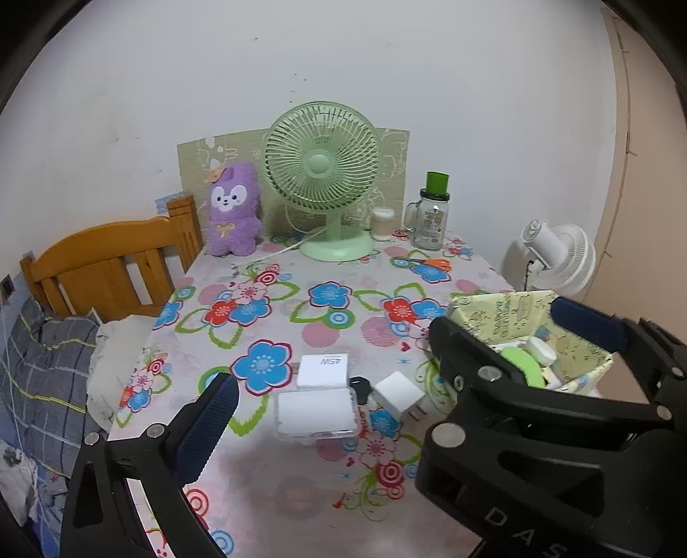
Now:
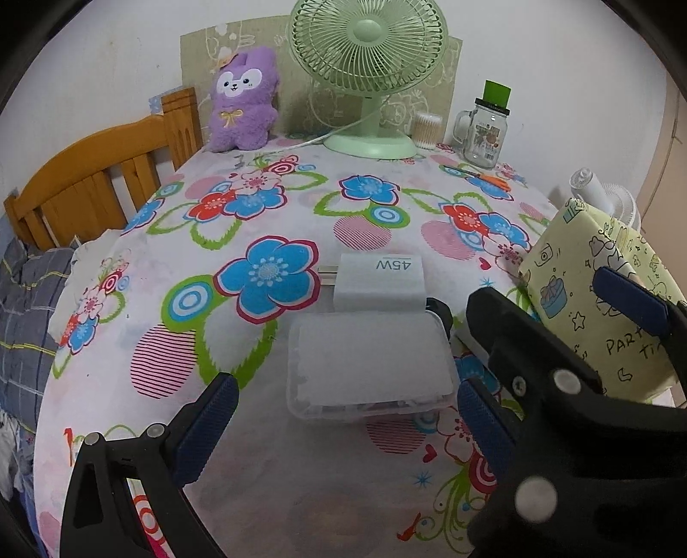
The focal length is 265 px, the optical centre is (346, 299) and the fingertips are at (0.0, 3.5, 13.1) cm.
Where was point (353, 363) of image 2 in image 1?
[305, 415]
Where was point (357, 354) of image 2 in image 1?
[307, 410]
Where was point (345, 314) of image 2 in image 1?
[302, 391]
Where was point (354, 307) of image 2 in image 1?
[309, 386]
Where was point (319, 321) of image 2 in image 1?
[289, 394]
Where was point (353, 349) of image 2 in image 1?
[305, 408]
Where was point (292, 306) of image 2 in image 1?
[277, 385]
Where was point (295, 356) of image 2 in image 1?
[277, 412]
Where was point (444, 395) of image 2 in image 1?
[353, 430]
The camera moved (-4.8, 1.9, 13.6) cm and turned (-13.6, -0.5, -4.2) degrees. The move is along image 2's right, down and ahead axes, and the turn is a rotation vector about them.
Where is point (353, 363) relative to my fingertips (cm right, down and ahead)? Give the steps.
Match in image 1: (305, 415)
Lens distortion: too large to triangulate
Depth by eye ≈ 12.3 cm
Right of the camera = (x - centre x) × depth / focal length = (353 - 346) × 12.3 / 265 = 0.3 cm
Down from the camera = (y - centre y) × depth / focal length = (363 - 299) × 12.3 / 265 = 3.0 cm
From the fingertips = (right, down, depth) - fingertips = (0.3, 3.0, 12.3) - (0.0, 3.5, 13.1) = (0.3, -0.5, -0.8) cm
Would the fingertips close on that exact spot? yes
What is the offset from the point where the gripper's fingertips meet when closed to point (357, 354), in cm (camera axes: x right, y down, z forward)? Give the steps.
Match in image 1: (307, 410)
Lens distortion: too large to triangulate
Depth by eye ≈ 12.6 cm
Right of the camera = (x - centre x) × depth / focal length = (357 - 346) × 12.6 / 265 = 0.5 cm
Down from the camera = (y - centre y) × depth / focal length = (354 - 299) × 12.6 / 265 = 2.6 cm
From the fingertips = (right, down, depth) - fingertips = (0.5, 2.6, 12.6) - (0.0, 3.5, 13.1) = (0.5, -0.9, -0.5) cm
Would the fingertips close on that exact spot? yes
